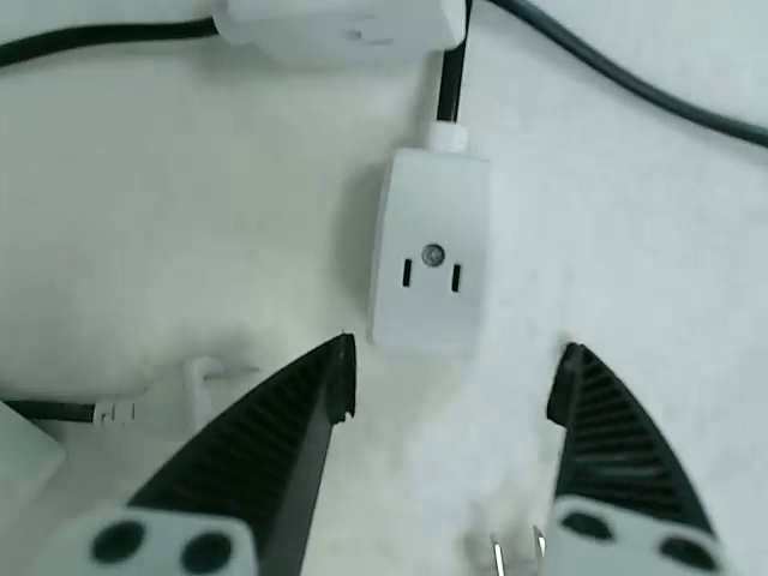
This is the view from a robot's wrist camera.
In this picture, the white rectangular outlet socket block @ (300,33) is positioned, with respect to the white plug @ (430,252), to the left.
Sliding the white rectangular outlet socket block @ (300,33) over to the white plug @ (430,252) would move it in the image in this vertical direction: down.
